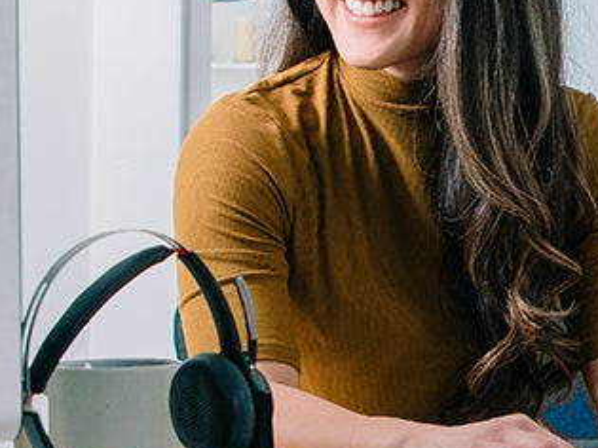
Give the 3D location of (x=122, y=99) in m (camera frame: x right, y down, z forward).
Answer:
(-0.19, -0.14, 2.13)

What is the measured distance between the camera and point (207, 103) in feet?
6.89

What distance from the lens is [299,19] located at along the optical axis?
1909 mm

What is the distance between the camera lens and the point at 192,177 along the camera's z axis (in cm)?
166

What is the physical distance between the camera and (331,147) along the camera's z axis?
1747 mm

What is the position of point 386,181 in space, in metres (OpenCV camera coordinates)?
(0.08, -0.04, 1.77)

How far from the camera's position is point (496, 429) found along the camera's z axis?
1.23m

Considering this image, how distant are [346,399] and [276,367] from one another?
0.47 feet

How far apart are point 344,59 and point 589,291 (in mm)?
304

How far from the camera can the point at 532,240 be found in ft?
5.47

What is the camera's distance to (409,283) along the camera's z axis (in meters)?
1.75

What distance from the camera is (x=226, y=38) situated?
6290mm

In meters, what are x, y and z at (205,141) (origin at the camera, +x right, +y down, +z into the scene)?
(-0.08, -0.07, 1.68)

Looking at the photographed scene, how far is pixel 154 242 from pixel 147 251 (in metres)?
1.03

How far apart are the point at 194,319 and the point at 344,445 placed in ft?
0.73

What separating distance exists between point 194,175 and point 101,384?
0.55m

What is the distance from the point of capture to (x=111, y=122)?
213cm
